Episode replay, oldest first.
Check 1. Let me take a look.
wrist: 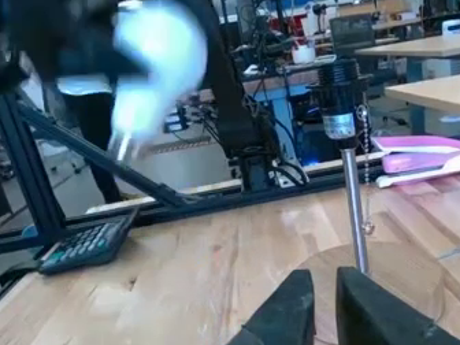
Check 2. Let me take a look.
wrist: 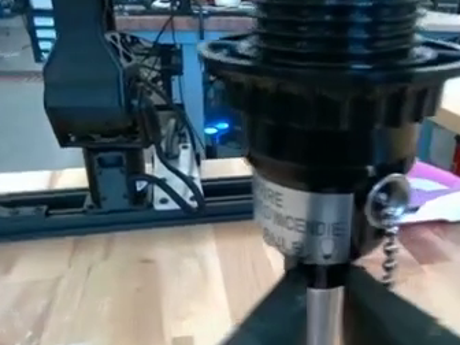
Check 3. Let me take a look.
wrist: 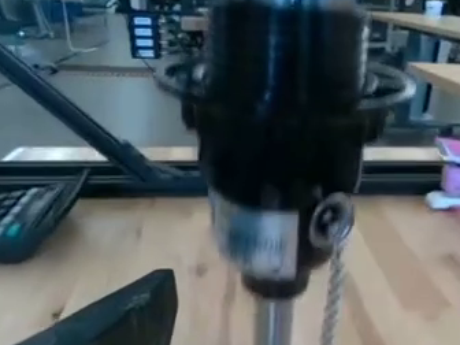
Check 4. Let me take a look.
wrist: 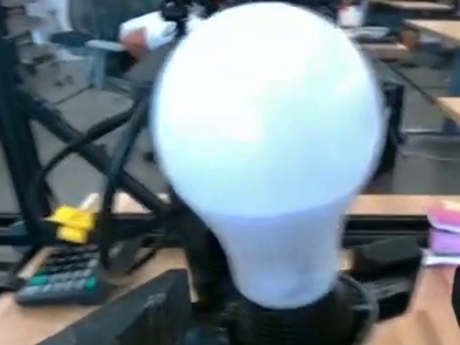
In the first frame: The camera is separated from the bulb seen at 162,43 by 25 cm.
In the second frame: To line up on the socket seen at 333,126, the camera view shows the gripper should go up.
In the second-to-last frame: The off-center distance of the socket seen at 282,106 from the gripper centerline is 1 cm left.
